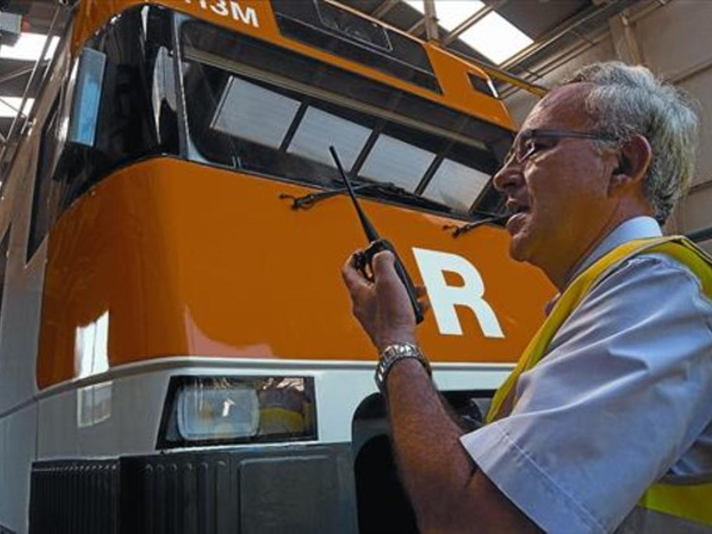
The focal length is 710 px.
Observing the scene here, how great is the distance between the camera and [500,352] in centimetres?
210

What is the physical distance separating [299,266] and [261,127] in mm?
553

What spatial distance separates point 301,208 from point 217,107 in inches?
16.4

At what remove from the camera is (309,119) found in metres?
2.30

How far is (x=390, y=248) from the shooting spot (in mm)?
1256

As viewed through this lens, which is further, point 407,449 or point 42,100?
point 42,100

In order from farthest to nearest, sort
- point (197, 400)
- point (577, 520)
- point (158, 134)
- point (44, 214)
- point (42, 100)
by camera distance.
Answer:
1. point (42, 100)
2. point (44, 214)
3. point (158, 134)
4. point (197, 400)
5. point (577, 520)

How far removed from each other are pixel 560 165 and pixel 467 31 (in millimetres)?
6432

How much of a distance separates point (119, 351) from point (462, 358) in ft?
2.97

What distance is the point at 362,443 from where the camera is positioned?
184 cm

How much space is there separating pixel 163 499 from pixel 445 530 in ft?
2.55

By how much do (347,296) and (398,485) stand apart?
567 mm

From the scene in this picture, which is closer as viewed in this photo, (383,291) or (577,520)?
(577,520)

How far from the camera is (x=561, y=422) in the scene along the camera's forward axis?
811mm

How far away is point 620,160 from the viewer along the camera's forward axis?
114 centimetres

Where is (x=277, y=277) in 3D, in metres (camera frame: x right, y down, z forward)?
(-0.19, 0.03, 1.76)

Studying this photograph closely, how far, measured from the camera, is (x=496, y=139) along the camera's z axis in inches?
117

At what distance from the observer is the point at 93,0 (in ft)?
7.23

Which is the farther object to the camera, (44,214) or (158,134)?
(44,214)

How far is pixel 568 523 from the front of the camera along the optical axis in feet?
2.55

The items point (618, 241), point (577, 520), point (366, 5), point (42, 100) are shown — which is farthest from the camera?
point (366, 5)

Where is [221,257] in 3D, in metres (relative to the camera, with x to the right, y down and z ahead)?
(-0.32, -0.02, 1.70)

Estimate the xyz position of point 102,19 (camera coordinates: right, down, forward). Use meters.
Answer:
(-0.76, -0.74, 2.14)
